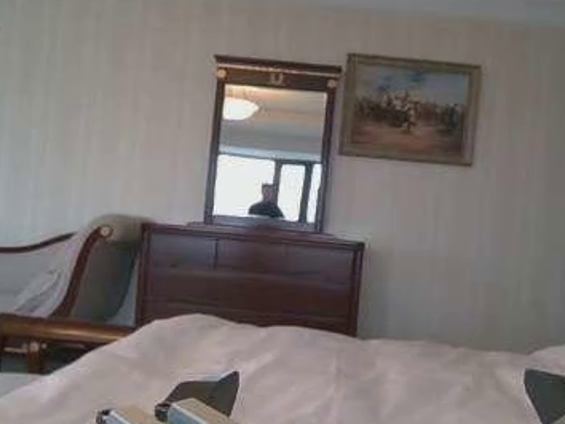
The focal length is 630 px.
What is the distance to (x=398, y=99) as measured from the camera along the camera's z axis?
3662 millimetres

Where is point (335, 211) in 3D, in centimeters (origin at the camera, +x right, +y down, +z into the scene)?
(31.6, -0.4, 367.0)

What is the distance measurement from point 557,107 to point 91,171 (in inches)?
108.18

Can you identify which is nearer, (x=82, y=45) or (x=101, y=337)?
(x=101, y=337)

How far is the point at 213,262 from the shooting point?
127.66 inches

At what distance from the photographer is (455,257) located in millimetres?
3603

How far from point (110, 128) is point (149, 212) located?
0.538m

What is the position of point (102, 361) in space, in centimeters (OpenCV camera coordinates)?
(-30.7, 25.8, 111.0)

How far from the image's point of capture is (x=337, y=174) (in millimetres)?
3678

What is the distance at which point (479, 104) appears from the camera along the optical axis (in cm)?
363.0

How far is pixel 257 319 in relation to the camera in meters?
3.209

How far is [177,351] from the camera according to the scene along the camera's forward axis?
1362 millimetres

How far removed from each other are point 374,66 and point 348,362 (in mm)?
2683

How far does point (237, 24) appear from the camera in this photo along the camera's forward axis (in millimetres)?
3761

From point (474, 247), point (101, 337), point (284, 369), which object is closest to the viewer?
point (284, 369)

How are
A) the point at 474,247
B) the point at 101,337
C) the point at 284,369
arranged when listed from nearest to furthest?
1. the point at 284,369
2. the point at 101,337
3. the point at 474,247

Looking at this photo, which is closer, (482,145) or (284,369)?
(284,369)

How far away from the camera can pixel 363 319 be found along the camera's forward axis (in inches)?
142.93

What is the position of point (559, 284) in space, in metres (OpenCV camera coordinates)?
(1.627, 0.426, 3.546)

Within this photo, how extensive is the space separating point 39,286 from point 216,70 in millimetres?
1509

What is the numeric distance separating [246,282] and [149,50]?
1.534 meters

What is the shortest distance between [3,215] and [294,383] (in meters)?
3.182

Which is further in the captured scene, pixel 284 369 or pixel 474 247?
pixel 474 247
